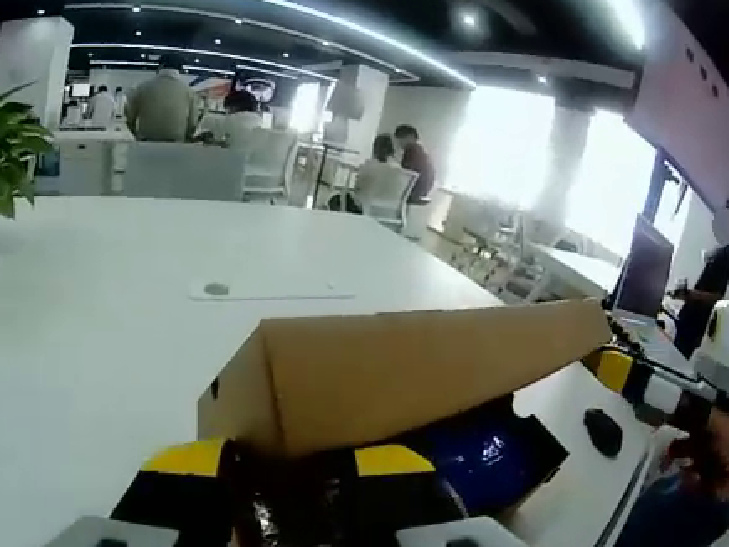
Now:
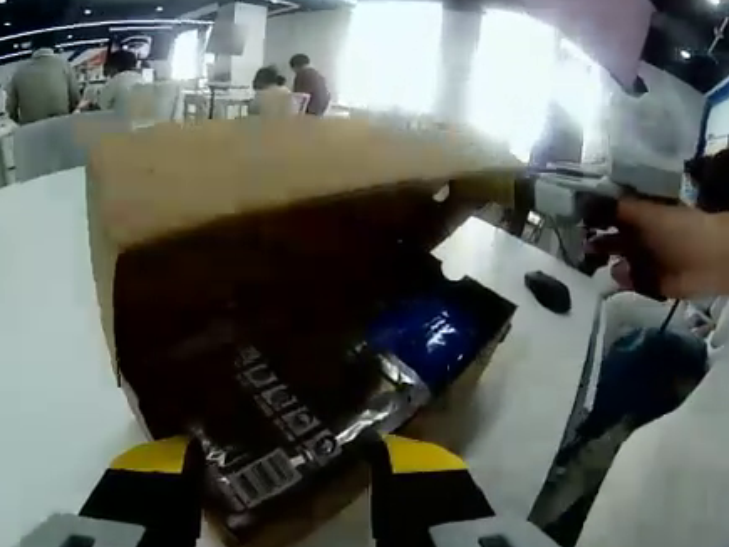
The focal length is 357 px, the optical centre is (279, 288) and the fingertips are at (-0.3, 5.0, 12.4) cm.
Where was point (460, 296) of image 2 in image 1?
[521, 432]
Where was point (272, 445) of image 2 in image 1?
[322, 540]
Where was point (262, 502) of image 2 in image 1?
out of view
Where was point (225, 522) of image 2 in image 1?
out of view
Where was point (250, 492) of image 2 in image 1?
out of view
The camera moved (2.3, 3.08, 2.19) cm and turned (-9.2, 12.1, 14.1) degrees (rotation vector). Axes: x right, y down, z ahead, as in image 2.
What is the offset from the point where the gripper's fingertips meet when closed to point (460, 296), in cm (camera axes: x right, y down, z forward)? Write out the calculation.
Same point in image 1: (521, 432)
Lens distortion: too large to triangulate
Depth ≈ 30.3 cm
Right of the camera ≈ 16.9 cm
Down from the camera ≈ 0.7 cm
From the fingertips = (right, down, depth) - fingertips = (16.9, 0.7, 30.3) - (-0.3, 5.0, 12.4) = (17.2, -4.3, 17.9) cm
Would closing now pinch that exact spot? no
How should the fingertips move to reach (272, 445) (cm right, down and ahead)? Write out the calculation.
Same point in image 1: (322, 540)
Lens distortion: too large to triangulate
Depth ≈ 18.1 cm
Right of the camera ≈ -0.4 cm
Down from the camera ≈ 8.6 cm
From the fingertips = (right, down, depth) - fingertips = (-0.4, 8.6, 18.1) - (-0.3, 5.0, 12.4) = (-0.1, 3.6, 5.7) cm
Would closing now pinch that exact spot? no
